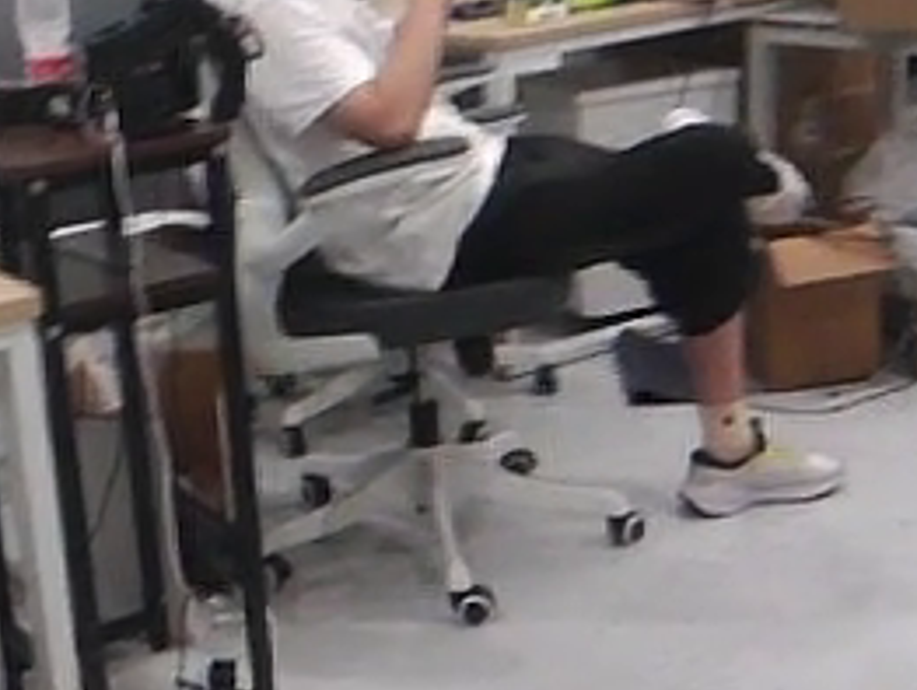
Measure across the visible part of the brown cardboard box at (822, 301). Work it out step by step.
Actual span ≈ 30.4 cm
Endpoints: (822, 229), (822, 383)
Apparent span = 383 − 229 = 154 px
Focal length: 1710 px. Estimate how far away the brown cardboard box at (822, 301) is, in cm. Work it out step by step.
Distance from the camera = focal length × actual span / apparent span = 1710 × 30.4 / 154 = 337.6 cm
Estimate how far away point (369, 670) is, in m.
2.517
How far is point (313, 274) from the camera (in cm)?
262.9
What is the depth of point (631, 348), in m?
3.608
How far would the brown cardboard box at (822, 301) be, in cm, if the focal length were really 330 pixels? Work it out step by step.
Distance from the camera = focal length × actual span / apparent span = 330 × 30.4 / 154 = 65.1 cm
